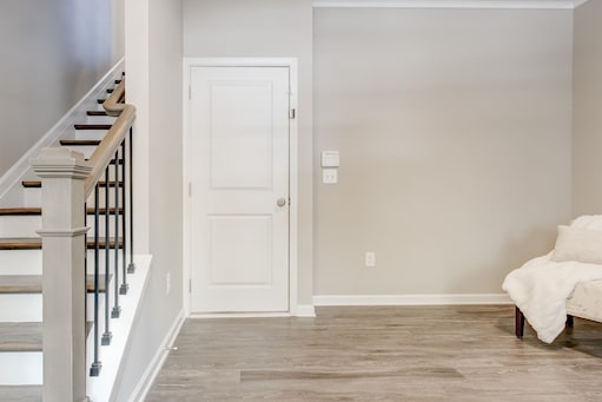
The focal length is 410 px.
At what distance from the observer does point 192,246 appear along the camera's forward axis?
3.33 meters

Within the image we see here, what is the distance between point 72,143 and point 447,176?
119 inches

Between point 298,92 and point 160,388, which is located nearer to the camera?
point 160,388

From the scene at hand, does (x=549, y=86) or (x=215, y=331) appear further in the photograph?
(x=549, y=86)

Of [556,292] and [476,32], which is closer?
[556,292]

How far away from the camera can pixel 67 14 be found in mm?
3308

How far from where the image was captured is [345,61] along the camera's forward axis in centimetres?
367

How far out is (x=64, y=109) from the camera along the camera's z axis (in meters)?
3.16

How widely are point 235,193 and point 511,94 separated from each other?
2.61 metres

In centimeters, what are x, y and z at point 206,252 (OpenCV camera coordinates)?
(-77, 43, 335)

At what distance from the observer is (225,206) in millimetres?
3358

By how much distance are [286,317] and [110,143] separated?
207 cm

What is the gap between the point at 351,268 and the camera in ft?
11.9

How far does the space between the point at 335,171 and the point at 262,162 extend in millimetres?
665

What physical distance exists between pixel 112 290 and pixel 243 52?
220cm

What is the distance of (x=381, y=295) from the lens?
12.0 ft

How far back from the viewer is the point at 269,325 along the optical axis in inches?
120

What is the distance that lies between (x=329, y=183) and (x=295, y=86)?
0.86 metres

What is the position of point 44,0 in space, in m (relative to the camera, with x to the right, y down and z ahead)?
(-1.82, -1.41, 2.94)

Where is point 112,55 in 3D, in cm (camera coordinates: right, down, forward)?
(-195, -149, 429)

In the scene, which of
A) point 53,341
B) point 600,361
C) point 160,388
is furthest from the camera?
point 600,361

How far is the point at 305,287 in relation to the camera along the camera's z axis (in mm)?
3355

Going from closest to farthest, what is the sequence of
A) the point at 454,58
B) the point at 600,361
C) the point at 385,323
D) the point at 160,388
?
1. the point at 160,388
2. the point at 600,361
3. the point at 385,323
4. the point at 454,58
